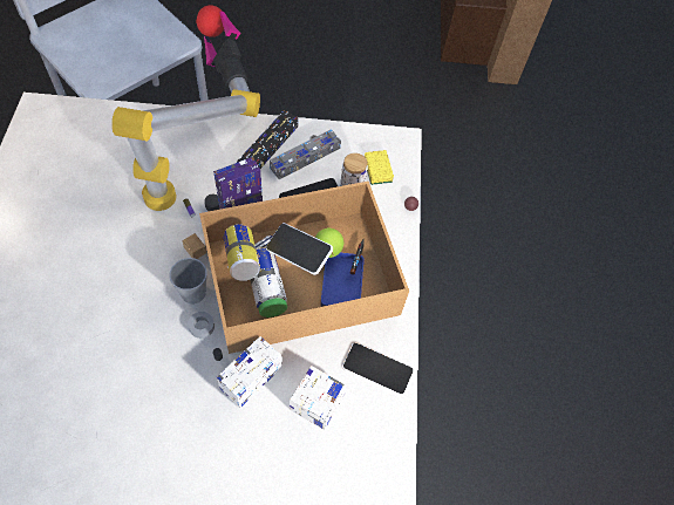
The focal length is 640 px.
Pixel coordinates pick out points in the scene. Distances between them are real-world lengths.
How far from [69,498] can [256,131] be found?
3.292 feet

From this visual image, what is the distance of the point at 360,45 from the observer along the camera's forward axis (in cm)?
284.1

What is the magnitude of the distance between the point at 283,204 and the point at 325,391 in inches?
17.77

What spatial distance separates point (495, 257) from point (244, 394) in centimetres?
130.4

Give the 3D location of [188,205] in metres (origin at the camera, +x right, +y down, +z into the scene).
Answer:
(-0.368, -0.116, 1.568)

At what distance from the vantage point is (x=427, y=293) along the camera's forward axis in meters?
2.217

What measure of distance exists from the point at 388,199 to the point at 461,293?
72.0 centimetres

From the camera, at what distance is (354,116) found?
2622 mm

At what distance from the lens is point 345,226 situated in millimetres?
1578

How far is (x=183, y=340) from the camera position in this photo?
1.397 m

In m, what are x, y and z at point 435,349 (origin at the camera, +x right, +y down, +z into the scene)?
(0.325, 0.321, 2.109)

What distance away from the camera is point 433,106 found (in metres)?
2.678

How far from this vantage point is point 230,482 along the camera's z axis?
4.090 feet

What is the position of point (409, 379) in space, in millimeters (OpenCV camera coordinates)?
(157, 274, 1377)

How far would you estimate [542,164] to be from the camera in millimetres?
2549

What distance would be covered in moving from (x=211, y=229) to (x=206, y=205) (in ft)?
0.334

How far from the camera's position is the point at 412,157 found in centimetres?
170.9

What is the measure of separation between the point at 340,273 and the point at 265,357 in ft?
0.990
